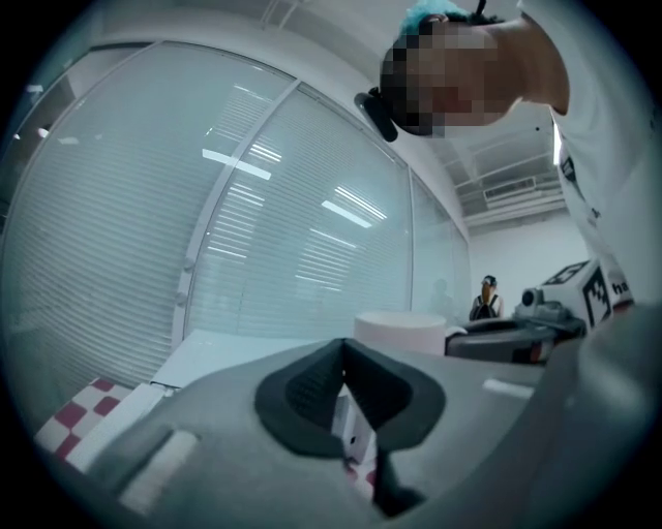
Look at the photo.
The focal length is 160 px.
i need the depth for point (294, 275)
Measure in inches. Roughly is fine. approximately 22 in
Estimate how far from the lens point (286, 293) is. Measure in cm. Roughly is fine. approximately 53 cm
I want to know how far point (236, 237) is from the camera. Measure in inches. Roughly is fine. approximately 18 in
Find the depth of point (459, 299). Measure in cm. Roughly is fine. approximately 193 cm
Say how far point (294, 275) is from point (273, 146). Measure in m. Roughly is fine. approximately 0.56 m
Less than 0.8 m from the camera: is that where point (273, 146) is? yes
